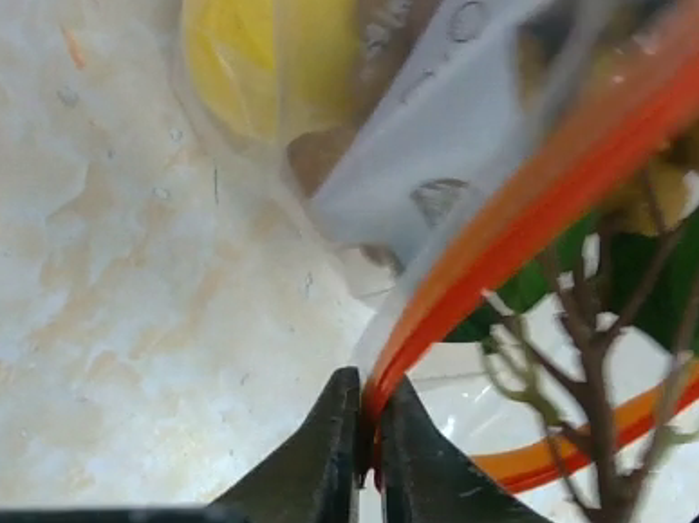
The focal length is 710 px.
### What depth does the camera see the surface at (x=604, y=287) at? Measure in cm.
I'd estimate 14.9 centimeters.

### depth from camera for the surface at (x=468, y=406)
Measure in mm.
323 millimeters.

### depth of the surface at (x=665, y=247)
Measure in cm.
I'd say 13.8 centimeters.

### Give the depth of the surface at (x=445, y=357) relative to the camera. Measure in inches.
I'd say 12.6 inches.

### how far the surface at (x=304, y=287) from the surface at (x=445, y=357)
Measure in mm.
Estimated: 75 millimeters.

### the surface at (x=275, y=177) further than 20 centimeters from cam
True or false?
True.

